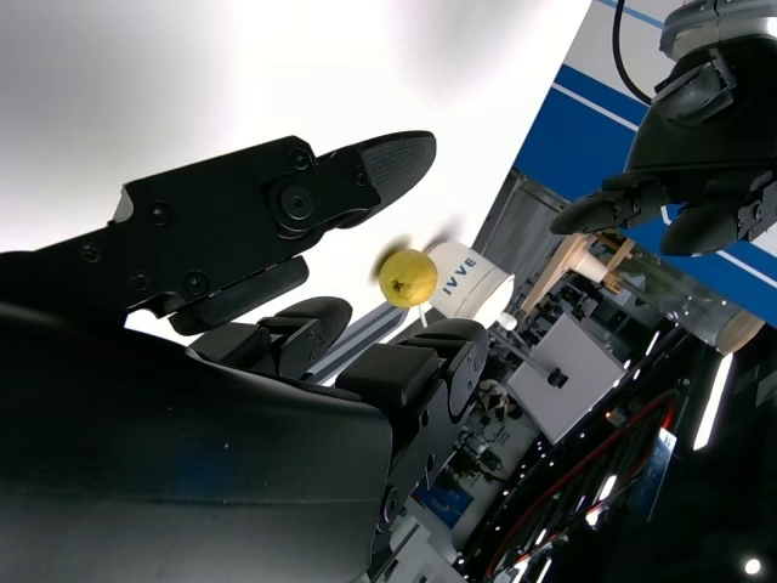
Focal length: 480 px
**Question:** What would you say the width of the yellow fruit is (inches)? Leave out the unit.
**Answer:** 2.2

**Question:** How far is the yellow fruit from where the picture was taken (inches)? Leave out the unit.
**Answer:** 18.0

